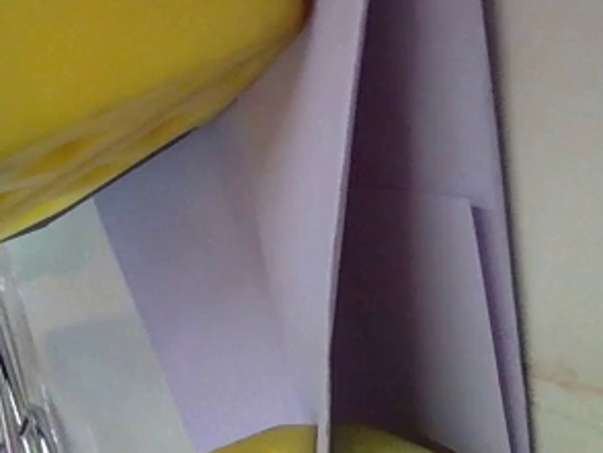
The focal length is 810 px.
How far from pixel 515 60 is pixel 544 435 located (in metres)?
0.035

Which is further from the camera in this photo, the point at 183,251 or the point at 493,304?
the point at 183,251

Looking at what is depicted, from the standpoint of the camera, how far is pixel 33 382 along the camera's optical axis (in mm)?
258

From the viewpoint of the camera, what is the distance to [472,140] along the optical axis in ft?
0.246

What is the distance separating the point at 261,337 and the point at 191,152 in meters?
0.031

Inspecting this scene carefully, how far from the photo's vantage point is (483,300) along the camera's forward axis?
0.078 m

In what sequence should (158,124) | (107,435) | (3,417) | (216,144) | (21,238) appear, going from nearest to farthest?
1. (158,124)
2. (216,144)
3. (107,435)
4. (21,238)
5. (3,417)

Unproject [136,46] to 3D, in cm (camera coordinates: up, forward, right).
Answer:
(1.6, 7.2, -1.5)

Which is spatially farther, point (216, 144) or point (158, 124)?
point (216, 144)

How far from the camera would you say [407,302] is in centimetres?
8.7

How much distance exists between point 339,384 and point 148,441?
8.6cm

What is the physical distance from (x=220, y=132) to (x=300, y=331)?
3.4 centimetres

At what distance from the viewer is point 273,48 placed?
0.277 feet

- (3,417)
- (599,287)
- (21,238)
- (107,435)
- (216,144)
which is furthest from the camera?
(3,417)

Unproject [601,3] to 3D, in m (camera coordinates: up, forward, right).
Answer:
(0.018, 0.062, 0.024)

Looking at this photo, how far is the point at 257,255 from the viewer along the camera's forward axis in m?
0.114

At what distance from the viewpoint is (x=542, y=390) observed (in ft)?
0.246

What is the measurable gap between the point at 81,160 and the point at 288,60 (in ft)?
0.084

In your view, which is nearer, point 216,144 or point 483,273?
point 483,273

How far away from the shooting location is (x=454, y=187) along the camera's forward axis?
7.8cm

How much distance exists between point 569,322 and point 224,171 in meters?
0.060

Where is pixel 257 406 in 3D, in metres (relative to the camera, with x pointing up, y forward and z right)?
(-0.027, 0.124, -0.007)

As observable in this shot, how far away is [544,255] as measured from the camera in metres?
0.072
